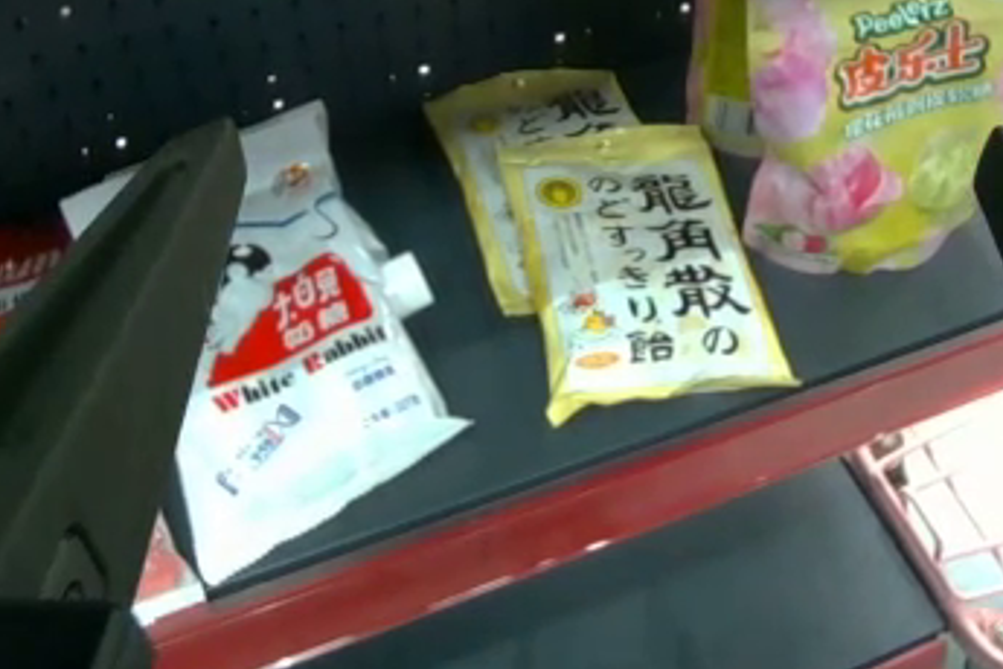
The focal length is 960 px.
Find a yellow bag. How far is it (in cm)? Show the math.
Location: (646, 289)
Opposite edges: (533, 288), (741, 250)
Span in pixels = √((741 - 533)² + (288 - 250)²) = 211 px
Actual span ≈ 12.2 cm
Distance from the camera = focal length × actual span / span in pixels = 960 × 12.2 / 211 = 55.5 cm
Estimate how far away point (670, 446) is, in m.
0.483
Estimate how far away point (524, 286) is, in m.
0.537
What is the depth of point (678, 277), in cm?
52.6
